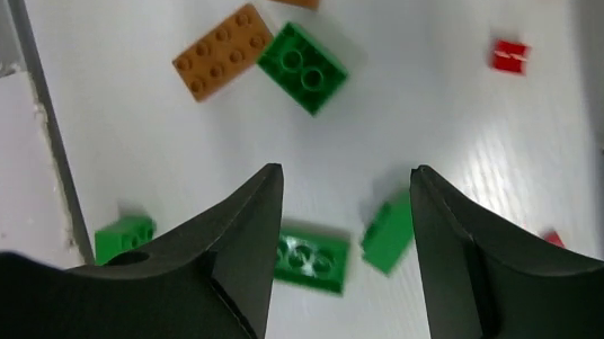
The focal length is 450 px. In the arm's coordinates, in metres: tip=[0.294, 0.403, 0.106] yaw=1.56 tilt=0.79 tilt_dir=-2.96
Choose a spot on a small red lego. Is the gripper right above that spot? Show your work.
Small red lego: pixel (509, 54)
Spot straight below the gripper: (385, 129)
Offset right in the image ≈ 0.069 m
Offset up in the image ≈ 0.044 m
Image right, in the arm's axes = (cos(yaw), sin(yaw)) = (cos(1.56), sin(1.56)) = (0.011, 1.000)
Image up, in the arm's axes = (-sin(yaw), cos(yaw)) = (-1.000, 0.011)
Move = offset right · image right + offset up · image up = 0.069 · (0.011, 1.000) + 0.044 · (-1.000, 0.011) = (-0.043, 0.069) m
New position = tip + move = (0.294, 0.403) + (-0.043, 0.069) = (0.251, 0.472) m
Distance to move = √((-0.043)² + 0.069²) = 0.081 m
Lined up (within 0.02 m)? 0.081 ≥ 0.02, so no
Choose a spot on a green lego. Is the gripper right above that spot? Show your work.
Green lego: pixel (294, 60)
Spot straight below the gripper: (385, 129)
Offset right in the image ≈ -0.051 m
Offset up in the image ≈ 0.041 m
Image right, in the arm's axes = (cos(yaw), sin(yaw)) = (cos(1.56), sin(1.56)) = (0.011, 1.000)
Image up, in the arm's axes = (-sin(yaw), cos(yaw)) = (-1.000, 0.011)
Move = offset right · image right + offset up · image up = -0.051 · (0.011, 1.000) + 0.041 · (-1.000, 0.011) = (-0.042, -0.051) m
New position = tip + move = (0.294, 0.403) + (-0.042, -0.051) = (0.252, 0.352) m
Distance to move = √((-0.042)² + (-0.051)²) = 0.066 m
Lined up (within 0.02 m)? 0.066 ≥ 0.02, so no
